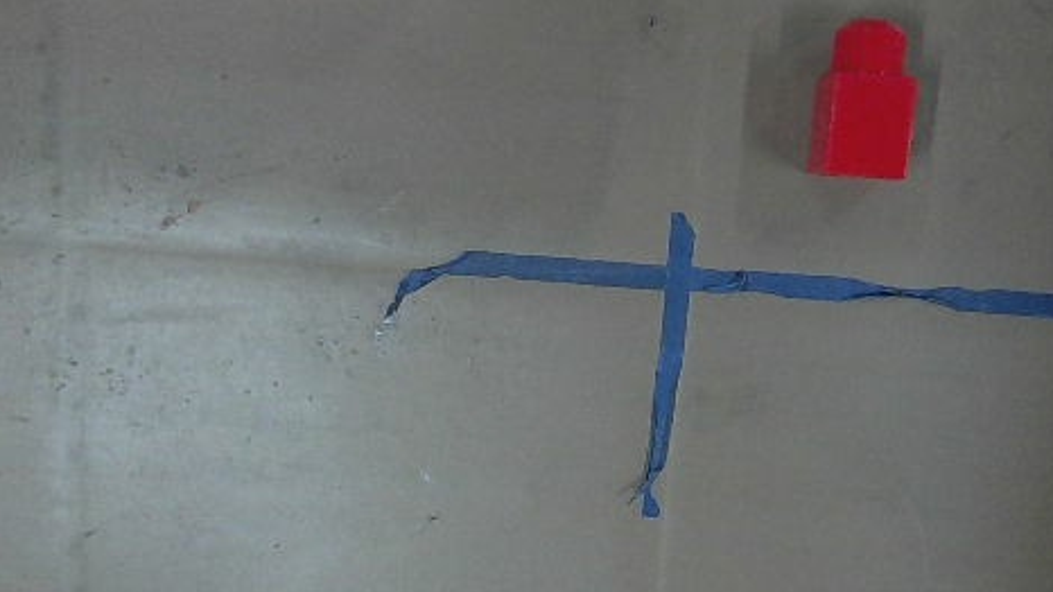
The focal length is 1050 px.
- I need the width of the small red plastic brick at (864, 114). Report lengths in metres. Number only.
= 0.036
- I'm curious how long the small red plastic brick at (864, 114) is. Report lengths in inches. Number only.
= 2.2
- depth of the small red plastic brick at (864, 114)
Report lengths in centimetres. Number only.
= 38.3
